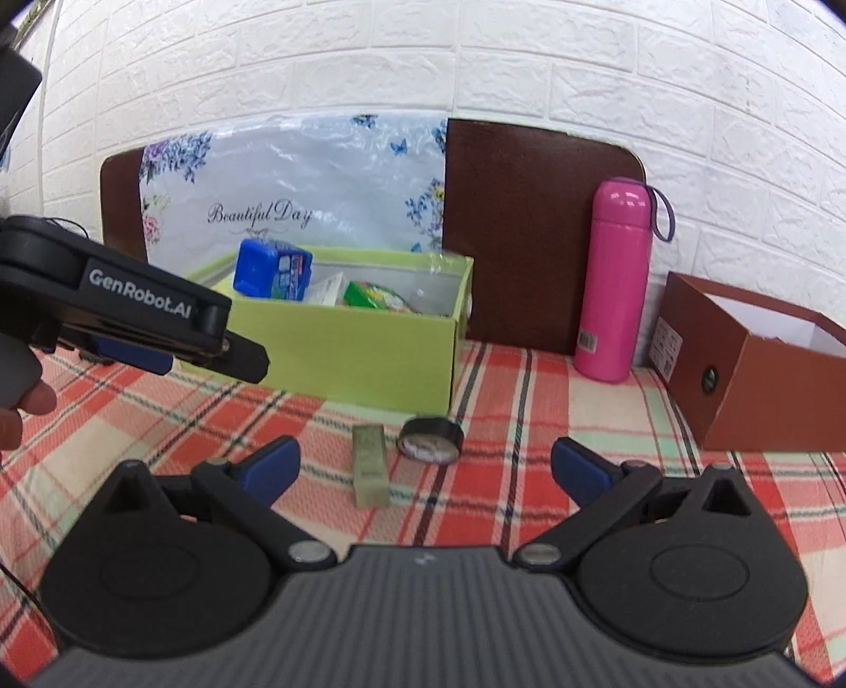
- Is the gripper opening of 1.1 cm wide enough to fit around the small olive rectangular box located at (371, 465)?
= no
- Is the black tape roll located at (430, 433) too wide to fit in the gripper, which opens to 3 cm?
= yes
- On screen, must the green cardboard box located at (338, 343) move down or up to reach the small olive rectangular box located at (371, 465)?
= down
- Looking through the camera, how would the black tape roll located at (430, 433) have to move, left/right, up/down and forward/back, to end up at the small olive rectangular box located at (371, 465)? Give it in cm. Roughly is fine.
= left: 4; down: 2; back: 2
